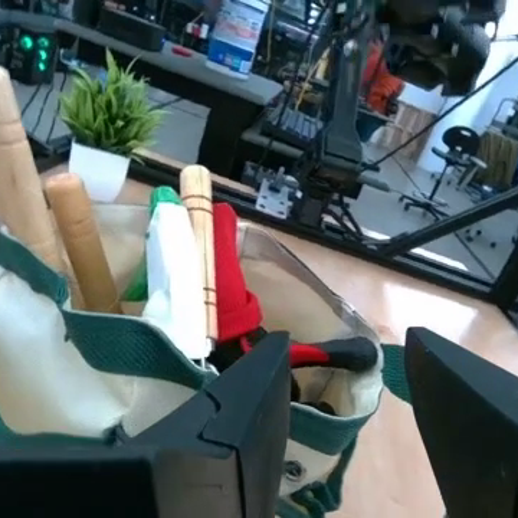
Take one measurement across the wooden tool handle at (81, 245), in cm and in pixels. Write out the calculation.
True size ≈ 1.6 cm
Opposite edges: (67, 251), (99, 240)
Size in the image = √((99 - 67)² + (251 - 240)²) = 34 px
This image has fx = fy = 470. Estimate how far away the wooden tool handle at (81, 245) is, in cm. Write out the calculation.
Depth = focal length · true size / size in the image = 470 · 1.6 / 34 = 22.1 cm
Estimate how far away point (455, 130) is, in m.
4.80
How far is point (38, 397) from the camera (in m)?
0.17
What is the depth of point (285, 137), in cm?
101.8
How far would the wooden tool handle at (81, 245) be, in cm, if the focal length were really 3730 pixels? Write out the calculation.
Depth = focal length · true size / size in the image = 3730 · 1.6 / 34 = 175.5 cm
